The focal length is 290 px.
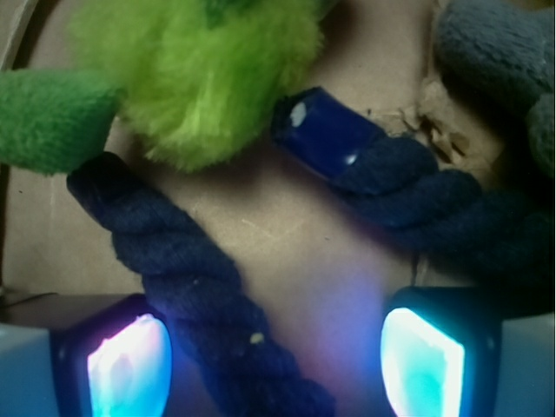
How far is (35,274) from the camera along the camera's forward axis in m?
0.064

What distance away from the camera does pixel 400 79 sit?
0.222 feet

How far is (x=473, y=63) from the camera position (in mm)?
57

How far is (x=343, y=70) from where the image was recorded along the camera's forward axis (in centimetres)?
6.9

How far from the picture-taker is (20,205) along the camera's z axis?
0.217 feet

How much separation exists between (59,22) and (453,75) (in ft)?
0.342

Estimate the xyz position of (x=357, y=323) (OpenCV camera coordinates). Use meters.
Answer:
(0.021, 0.025, 0.062)

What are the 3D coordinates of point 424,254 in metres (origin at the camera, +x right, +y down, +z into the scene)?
(0.036, 0.009, 0.063)

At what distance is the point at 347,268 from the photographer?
0.064 metres

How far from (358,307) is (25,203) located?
83 mm

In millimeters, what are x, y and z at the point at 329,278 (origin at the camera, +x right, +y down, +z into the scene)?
(15, 15, 64)

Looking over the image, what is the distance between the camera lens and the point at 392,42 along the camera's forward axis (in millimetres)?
69

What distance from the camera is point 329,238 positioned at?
6.5cm

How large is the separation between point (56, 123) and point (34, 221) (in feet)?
0.132

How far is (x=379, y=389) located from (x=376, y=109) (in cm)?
6.4

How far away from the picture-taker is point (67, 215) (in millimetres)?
66

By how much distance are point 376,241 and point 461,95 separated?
0.041 meters
